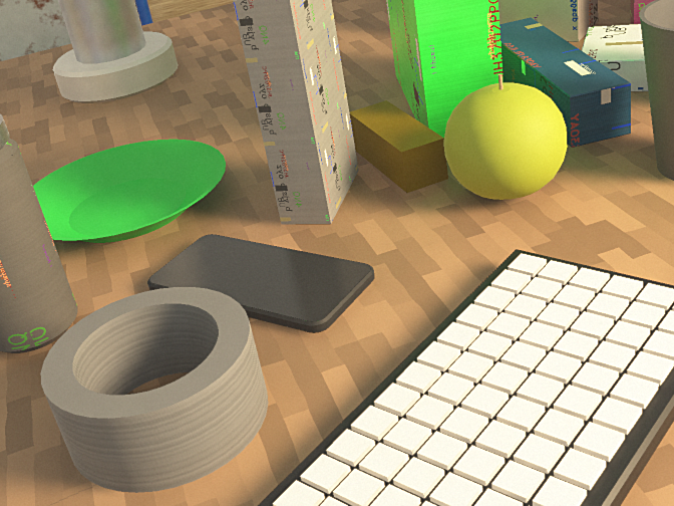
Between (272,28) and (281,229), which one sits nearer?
(272,28)

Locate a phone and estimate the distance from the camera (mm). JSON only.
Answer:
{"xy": [270, 280], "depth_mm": 568}

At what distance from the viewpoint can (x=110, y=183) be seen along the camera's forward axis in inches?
29.38

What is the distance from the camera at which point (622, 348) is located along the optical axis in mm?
445

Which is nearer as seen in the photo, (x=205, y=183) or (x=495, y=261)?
(x=495, y=261)

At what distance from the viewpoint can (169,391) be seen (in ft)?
1.382

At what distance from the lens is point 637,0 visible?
2.685ft

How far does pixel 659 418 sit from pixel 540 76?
0.369 metres

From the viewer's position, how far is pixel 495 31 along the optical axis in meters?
0.659

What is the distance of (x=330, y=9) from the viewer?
0.632 meters

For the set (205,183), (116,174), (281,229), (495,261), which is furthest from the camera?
(116,174)

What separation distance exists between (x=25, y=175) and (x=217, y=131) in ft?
1.034

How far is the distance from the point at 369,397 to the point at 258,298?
0.131m

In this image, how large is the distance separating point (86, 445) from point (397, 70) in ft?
1.721

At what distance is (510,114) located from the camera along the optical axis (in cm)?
57.9

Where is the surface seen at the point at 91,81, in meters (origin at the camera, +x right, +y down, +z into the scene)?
(-0.256, -0.179, 0.930)

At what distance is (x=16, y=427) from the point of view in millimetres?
494

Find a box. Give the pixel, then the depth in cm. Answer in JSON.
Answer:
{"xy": [567, 81], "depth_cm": 68.1}

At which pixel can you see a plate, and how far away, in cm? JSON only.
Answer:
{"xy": [127, 189], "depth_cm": 73.4}

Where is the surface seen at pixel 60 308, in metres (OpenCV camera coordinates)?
(-0.172, 0.035, 0.555)
